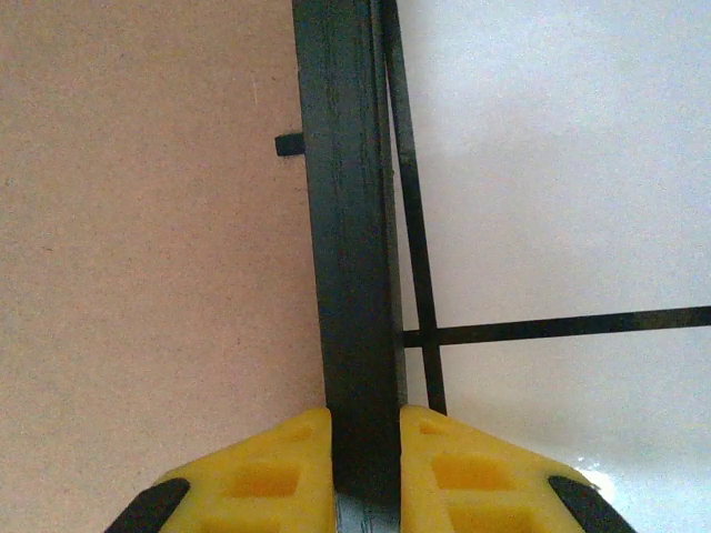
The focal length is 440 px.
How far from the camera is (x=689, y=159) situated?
0.083 m

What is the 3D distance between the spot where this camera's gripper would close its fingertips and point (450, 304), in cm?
3.3

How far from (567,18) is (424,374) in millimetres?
79

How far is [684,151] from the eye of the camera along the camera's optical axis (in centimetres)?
8.3

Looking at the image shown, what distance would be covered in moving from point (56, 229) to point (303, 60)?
0.082 metres

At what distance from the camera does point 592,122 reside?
0.283 ft

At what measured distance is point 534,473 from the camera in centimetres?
6.3

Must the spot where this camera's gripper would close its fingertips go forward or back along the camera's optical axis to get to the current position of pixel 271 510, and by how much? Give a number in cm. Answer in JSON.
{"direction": "back", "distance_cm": 3.6}

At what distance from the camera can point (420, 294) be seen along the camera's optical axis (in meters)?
0.097

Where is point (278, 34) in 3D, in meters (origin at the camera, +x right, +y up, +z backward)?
(-0.017, 0.052, -0.096)

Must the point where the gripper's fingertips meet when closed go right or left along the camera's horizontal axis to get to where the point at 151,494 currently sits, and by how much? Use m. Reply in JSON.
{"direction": "left", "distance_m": 0.031}

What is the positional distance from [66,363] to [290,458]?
8.6cm

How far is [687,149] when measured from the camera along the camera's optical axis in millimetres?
83

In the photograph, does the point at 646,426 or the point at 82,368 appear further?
the point at 82,368

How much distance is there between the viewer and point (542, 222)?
0.296 feet

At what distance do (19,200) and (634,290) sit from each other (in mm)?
152

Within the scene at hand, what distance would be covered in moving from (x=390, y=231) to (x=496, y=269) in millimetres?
25

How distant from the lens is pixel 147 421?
11.7 centimetres

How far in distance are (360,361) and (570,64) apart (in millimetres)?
72

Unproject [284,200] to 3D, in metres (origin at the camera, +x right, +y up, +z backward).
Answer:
(-0.016, 0.016, -0.101)

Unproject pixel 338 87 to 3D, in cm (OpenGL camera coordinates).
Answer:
(-0.3, 3.4, -8.1)

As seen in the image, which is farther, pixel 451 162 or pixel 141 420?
pixel 141 420

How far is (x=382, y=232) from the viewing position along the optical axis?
83 millimetres

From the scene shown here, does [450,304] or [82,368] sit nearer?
[450,304]

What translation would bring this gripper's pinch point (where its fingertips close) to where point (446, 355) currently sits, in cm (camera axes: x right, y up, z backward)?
(1.8, 1.6, -0.5)
